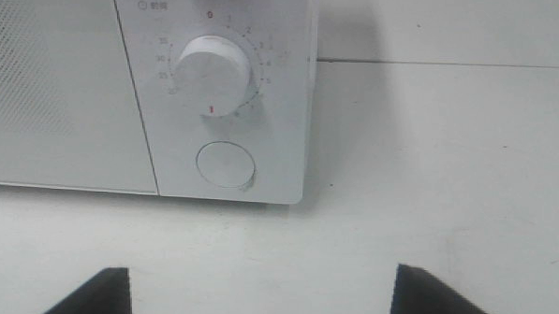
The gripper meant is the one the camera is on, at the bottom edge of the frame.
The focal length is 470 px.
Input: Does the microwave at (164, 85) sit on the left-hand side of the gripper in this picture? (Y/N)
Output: Y
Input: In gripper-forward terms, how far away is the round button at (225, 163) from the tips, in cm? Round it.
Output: Approx. 16 cm
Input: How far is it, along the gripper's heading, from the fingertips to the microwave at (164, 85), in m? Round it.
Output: Approx. 0.15 m
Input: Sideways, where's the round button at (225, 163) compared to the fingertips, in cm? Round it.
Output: 2 cm to the left
